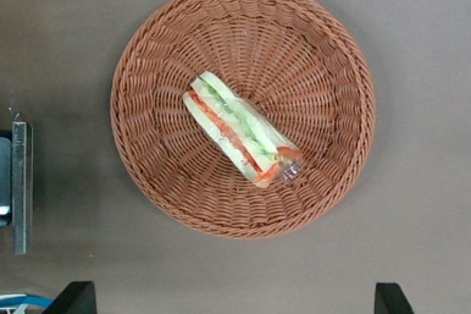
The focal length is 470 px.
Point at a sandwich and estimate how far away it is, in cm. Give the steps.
Pixel: (243, 128)
Edge pixels: (222, 151), (258, 113)
Span in the image = sqrt((258 - 222)^2 + (151 - 113)^2) = 52 px
Physical span: about 5.5 cm
Depth = focal length * physical span / span in the image = 470 * 5.5 / 52 = 49.7 cm
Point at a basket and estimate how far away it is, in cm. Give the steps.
Pixel: (161, 22)
Edge pixels: (110, 109), (375, 109)
Span in the image = 375 - 110 = 265 px
Physical span: about 29.2 cm
Depth = focal length * physical span / span in the image = 470 * 29.2 / 265 = 51.8 cm
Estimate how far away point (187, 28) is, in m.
0.532
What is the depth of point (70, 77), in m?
0.568
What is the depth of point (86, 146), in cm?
59.2
